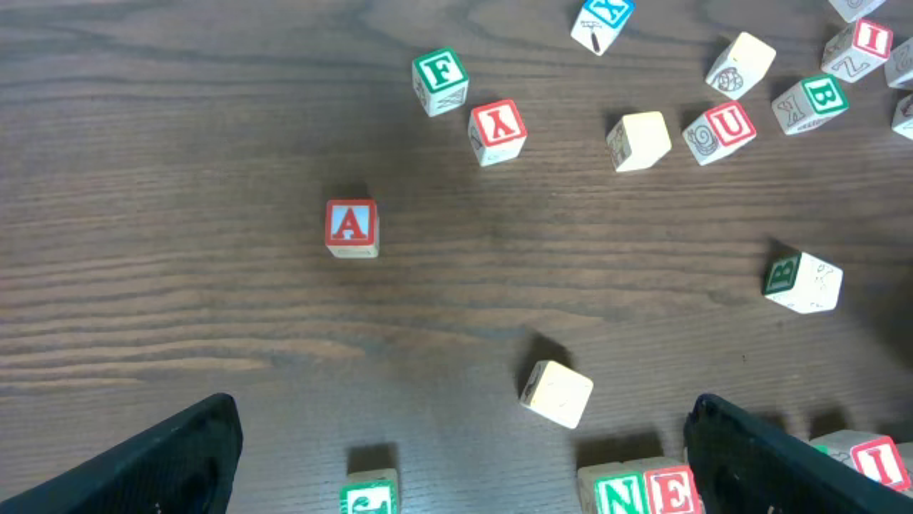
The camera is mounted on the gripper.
Which way is the block @ (743, 63) from the gripper, left or right?
Answer:
right
Which direction, up or down in its own view, must the hand go to point right at the block @ (743, 63)?
Answer:
up
How far does the hand need to go straight ahead to be even with the green-lettered cube @ (803, 279)?
Answer:
approximately 7.7 inches
How far is it, along the gripper's heading, from the fingertips to the block @ (743, 63)?
Answer:
approximately 11.8 inches
Is the green-lettered cube @ (803, 279) on the gripper's right or left side?
Answer:
right
